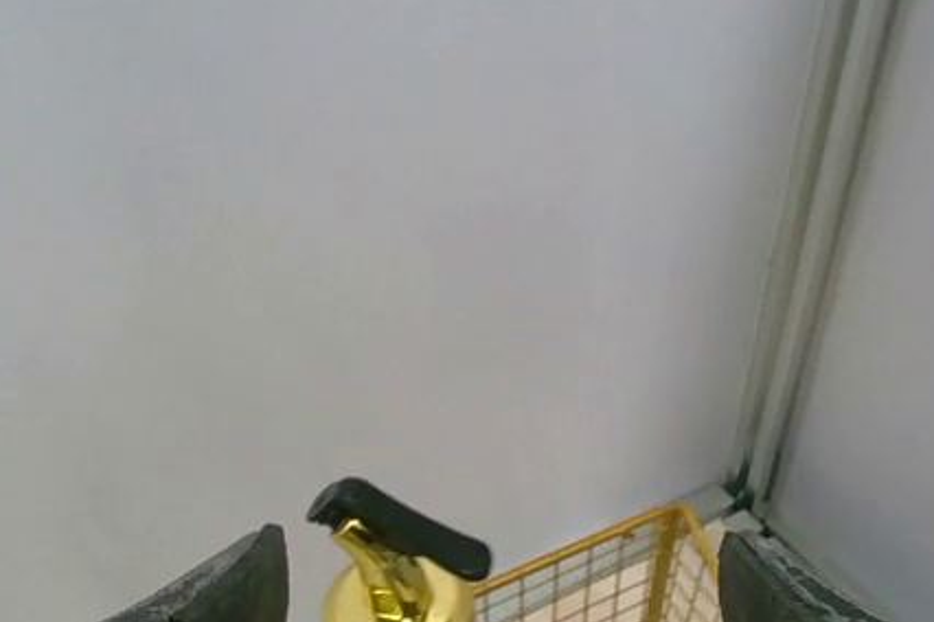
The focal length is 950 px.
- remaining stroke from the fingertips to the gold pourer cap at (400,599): 2.7 centimeters
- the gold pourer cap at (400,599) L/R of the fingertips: left
